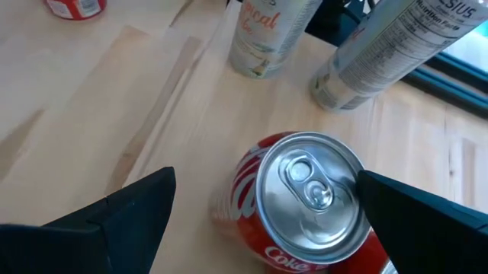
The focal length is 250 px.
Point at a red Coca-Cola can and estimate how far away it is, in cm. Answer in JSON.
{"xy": [287, 209], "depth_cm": 10.1}
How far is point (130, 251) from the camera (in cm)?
7.1
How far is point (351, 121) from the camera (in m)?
0.27
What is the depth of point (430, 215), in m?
0.07
